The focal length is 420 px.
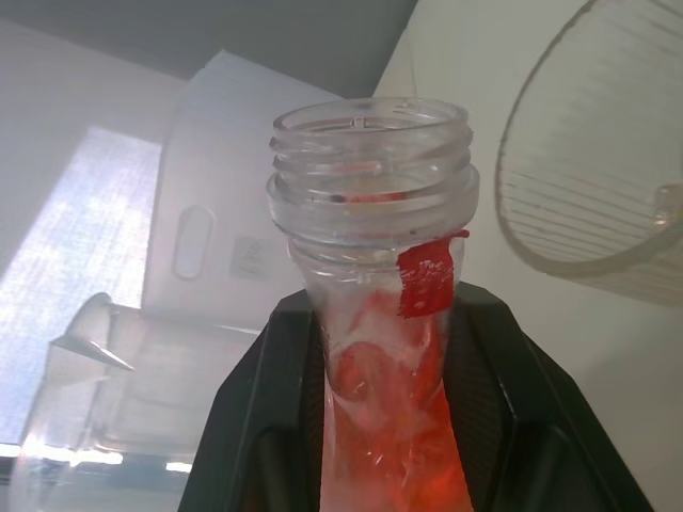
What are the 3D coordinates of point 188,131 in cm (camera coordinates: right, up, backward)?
(-12.7, 9.9, -34.3)

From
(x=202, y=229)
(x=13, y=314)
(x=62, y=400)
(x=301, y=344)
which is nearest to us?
(x=301, y=344)

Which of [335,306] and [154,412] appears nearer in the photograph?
[335,306]

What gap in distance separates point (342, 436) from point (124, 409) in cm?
28.4

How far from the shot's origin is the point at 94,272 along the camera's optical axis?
578mm

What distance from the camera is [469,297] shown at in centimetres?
7.7

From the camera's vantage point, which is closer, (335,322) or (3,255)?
(335,322)

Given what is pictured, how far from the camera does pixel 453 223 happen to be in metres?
0.07

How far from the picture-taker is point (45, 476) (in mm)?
292

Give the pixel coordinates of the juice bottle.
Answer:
(374, 192)

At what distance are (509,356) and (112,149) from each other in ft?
2.25

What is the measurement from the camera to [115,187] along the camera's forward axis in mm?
611

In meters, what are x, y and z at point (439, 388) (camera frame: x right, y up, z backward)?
(0.019, -0.027, -0.082)

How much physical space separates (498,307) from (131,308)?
1.201ft

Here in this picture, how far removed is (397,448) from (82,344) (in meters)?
0.32

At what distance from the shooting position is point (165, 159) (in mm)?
350

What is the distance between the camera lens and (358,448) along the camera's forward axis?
87mm

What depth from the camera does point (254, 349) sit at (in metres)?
0.07
